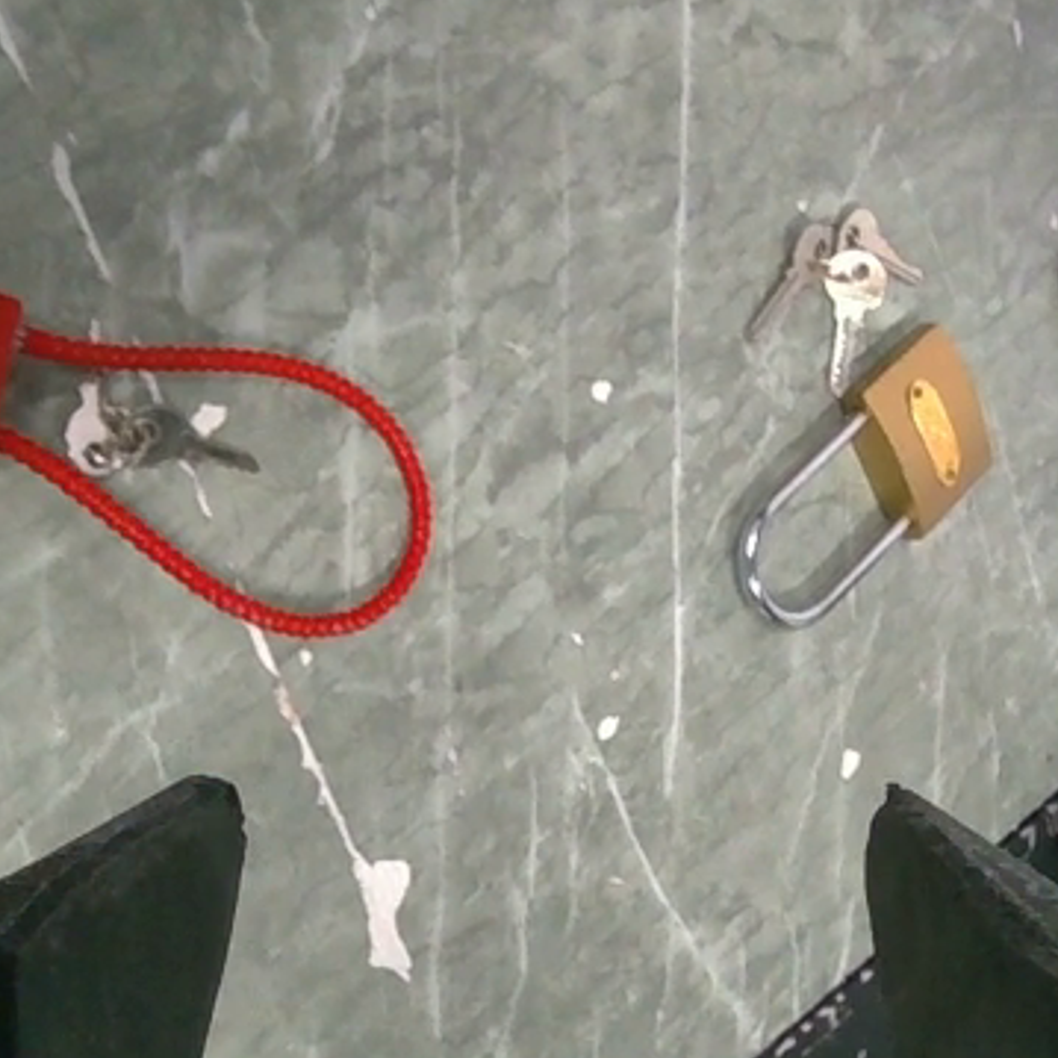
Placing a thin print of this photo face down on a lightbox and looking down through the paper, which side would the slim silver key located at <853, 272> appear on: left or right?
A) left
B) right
A
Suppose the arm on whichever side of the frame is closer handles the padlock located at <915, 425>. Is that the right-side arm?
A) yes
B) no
A
